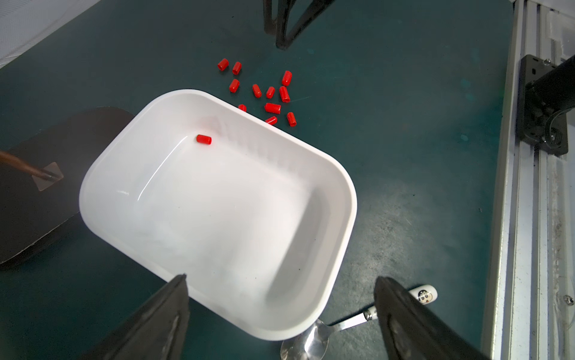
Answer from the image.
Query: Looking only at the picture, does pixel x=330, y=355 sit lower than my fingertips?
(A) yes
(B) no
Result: A
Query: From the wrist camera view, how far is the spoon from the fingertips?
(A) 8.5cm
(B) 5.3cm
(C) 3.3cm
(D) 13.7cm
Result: D
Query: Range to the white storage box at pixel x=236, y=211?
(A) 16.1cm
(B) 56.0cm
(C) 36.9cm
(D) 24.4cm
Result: D
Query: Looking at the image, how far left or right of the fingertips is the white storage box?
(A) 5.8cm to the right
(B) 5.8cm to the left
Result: B
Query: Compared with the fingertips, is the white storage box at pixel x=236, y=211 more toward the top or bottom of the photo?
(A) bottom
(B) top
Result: B
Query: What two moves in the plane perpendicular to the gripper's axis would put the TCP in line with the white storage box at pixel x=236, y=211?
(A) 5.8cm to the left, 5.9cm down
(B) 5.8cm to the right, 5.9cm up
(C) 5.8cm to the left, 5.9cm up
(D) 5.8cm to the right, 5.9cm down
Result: A
